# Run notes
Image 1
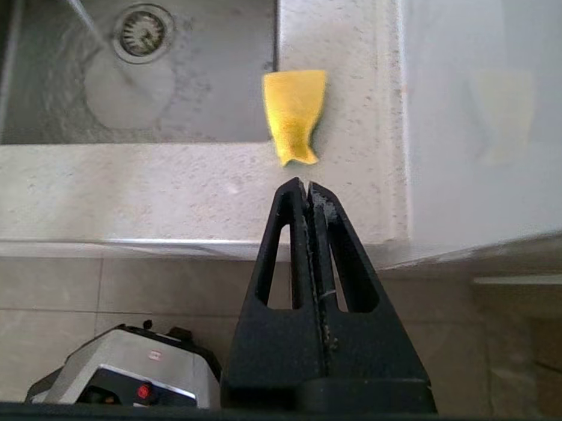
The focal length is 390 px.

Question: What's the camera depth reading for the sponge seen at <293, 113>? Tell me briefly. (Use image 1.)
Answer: Close to 37.8 cm.

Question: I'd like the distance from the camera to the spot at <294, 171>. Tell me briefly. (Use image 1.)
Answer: Estimated at 38.1 cm.

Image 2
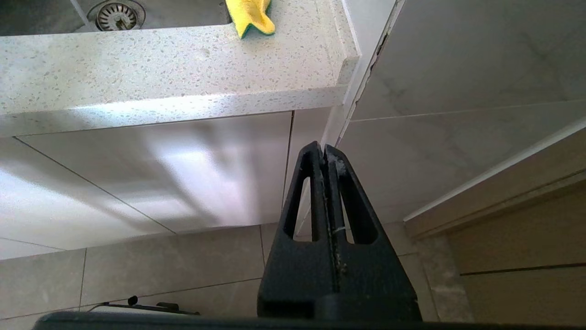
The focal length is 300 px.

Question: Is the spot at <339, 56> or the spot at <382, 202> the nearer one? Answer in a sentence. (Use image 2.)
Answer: It looks like the spot at <339, 56> is nearer.

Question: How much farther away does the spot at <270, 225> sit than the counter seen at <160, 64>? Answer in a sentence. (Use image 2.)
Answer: The gap is 96.5 cm.

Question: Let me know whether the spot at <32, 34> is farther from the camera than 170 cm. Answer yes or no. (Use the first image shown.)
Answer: No.

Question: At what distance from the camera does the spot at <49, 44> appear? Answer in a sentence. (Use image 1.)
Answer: It's 67.6 cm away.

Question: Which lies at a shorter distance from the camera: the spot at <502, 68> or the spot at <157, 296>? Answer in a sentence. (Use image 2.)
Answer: That would be the spot at <502, 68>.

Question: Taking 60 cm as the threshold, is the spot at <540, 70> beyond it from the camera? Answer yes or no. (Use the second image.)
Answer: No.

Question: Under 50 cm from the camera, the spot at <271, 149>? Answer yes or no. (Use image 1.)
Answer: Yes.

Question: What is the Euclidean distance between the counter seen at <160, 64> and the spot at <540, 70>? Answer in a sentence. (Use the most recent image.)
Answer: I'd say 42.2 cm.

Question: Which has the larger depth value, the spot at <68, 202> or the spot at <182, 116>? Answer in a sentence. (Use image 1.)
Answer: That's the spot at <182, 116>.

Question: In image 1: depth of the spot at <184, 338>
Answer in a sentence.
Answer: I'd say 132.5 cm.

